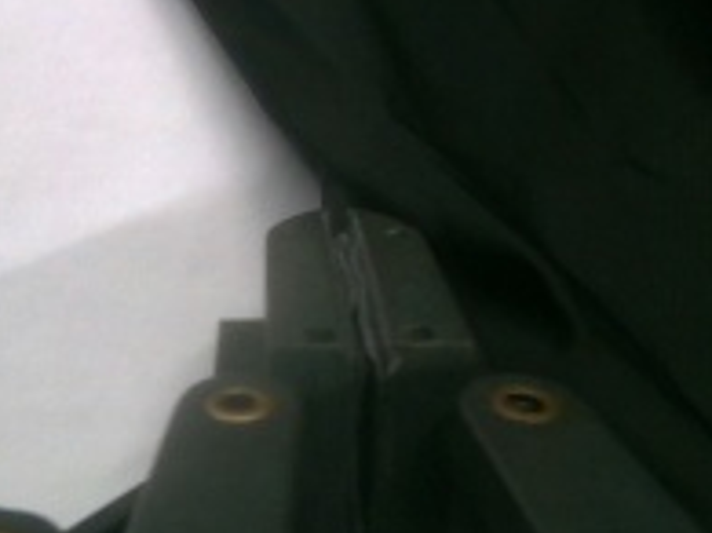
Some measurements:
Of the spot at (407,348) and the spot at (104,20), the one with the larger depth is the spot at (104,20).
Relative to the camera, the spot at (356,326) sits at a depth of 8cm.
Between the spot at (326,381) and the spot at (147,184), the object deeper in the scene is the spot at (147,184).
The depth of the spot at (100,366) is 11cm.
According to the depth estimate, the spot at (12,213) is 11cm from the camera.
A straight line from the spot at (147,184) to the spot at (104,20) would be 3cm long.
